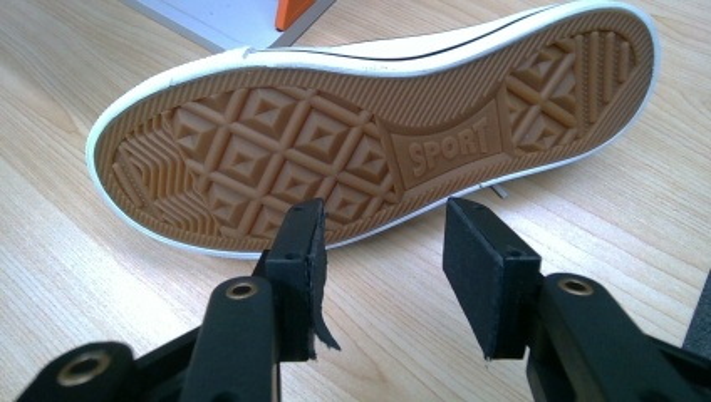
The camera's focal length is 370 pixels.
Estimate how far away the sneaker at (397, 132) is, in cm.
16.4
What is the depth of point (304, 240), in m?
0.080
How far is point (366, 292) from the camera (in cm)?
17.9
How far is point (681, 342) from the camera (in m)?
0.163
